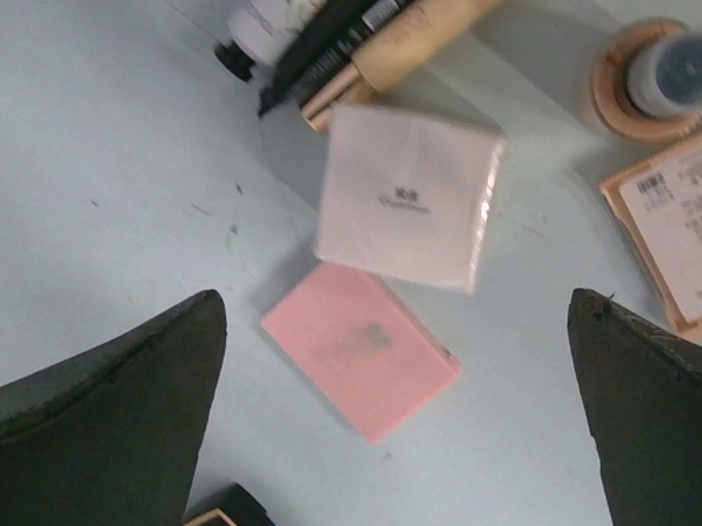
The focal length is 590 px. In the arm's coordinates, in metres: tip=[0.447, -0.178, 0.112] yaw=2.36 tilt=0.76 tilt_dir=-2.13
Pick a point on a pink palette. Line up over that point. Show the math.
Pink palette: at (361, 349)
Spot straight below the gripper: (428, 262)
Error right in the picture ≈ -0.034 m
Error up in the picture ≈ -0.047 m
Picture right, in the arm's axes = (cos(yaw), sin(yaw)) = (cos(2.36), sin(2.36)) = (-0.710, 0.704)
Picture up, in the arm's axes = (-sin(yaw), cos(yaw)) = (-0.704, -0.710)
Move = error right × picture right + error up × picture up = -0.034 × (-0.710, 0.704) + (-0.047) × (-0.704, -0.710) = (0.057, 0.009) m
Goal = tip + move = (0.447, -0.178) + (0.057, 0.009) = (0.504, -0.169) m
Length of the move = √(0.057² + 0.009²) = 0.058 m
Lined up to begin with (within 0.02 m)? 0.058 ≥ 0.02, so no
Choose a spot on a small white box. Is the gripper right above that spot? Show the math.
Small white box: at (410, 196)
Spot straight below the gripper: (428, 262)
Error right in the picture ≈ -0.006 m
Error up in the picture ≈ 0.023 m
Picture right, in the arm's axes = (cos(yaw), sin(yaw)) = (cos(2.36), sin(2.36)) = (-0.710, 0.704)
Picture up, in the arm's axes = (-sin(yaw), cos(yaw)) = (-0.704, -0.710)
Move = error right × picture right + error up × picture up = -0.006 × (-0.710, 0.704) + 0.023 × (-0.704, -0.710) = (-0.012, -0.021) m
Goal = tip + move = (0.447, -0.178) + (-0.012, -0.021) = (0.435, -0.199) m
Length of the move = √((-0.012)² + (-0.021)²) = 0.024 m
Lined up (within 0.02 m)? 0.024 ≥ 0.02, so no
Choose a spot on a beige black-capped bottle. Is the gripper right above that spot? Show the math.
Beige black-capped bottle: at (657, 76)
Spot straight below the gripper: (428, 262)
Error right in the picture ≈ 0.060 m
Error up in the picture ≈ 0.054 m
Picture right, in the arm's axes = (cos(yaw), sin(yaw)) = (cos(2.36), sin(2.36)) = (-0.710, 0.704)
Picture up, in the arm's axes = (-sin(yaw), cos(yaw)) = (-0.704, -0.710)
Move = error right × picture right + error up × picture up = 0.060 × (-0.710, 0.704) + 0.054 × (-0.704, -0.710) = (-0.081, 0.004) m
Goal = tip + move = (0.447, -0.178) + (-0.081, 0.004) = (0.366, -0.174) m
Length of the move = √((-0.081)² + 0.004²) = 0.081 m
Lined up (within 0.02 m)? 0.081 ≥ 0.02, so no
